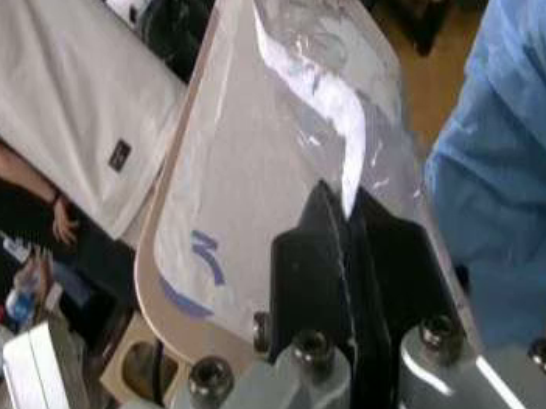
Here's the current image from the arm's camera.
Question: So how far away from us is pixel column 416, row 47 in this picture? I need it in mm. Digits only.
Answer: 2158

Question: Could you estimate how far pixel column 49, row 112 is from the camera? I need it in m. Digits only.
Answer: 1.029

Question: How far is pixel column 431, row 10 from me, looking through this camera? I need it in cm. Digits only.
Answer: 213.6

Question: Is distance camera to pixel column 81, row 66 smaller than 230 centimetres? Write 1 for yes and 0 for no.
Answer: 1

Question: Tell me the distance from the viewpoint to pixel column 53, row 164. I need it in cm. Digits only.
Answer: 105.3

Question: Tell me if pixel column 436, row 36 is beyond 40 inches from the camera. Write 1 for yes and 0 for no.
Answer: 1

